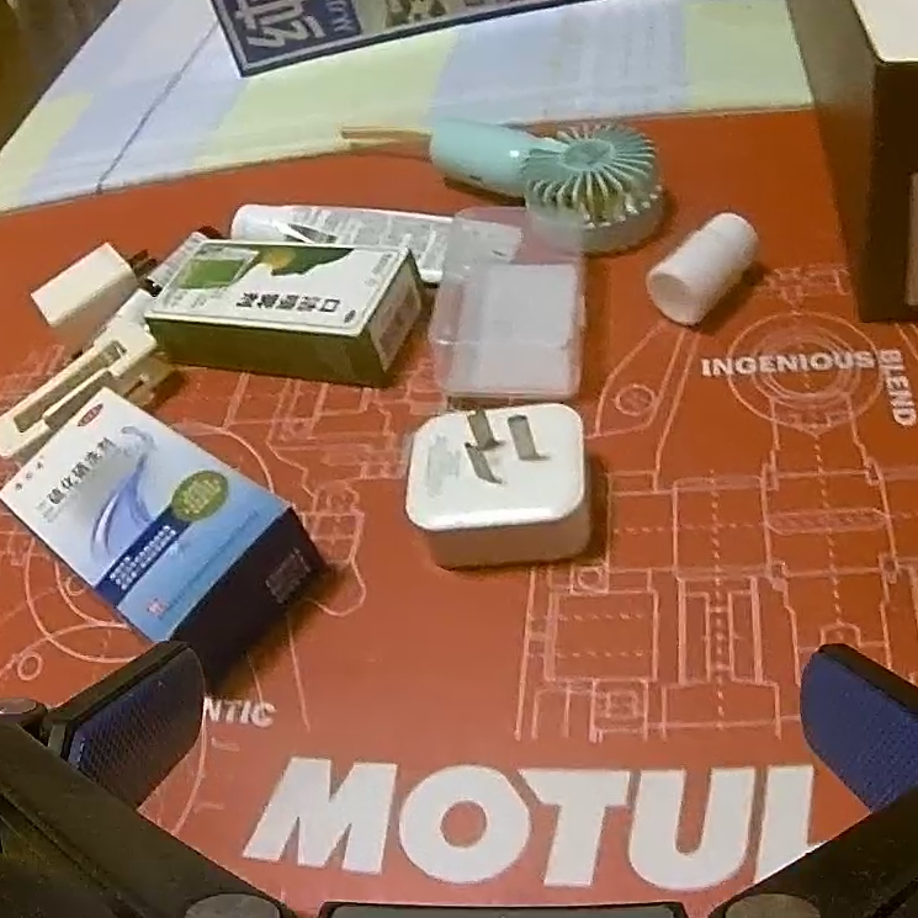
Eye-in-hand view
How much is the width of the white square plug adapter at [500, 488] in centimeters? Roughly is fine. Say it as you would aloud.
six centimetres
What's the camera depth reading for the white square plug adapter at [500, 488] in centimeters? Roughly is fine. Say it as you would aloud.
thirty centimetres
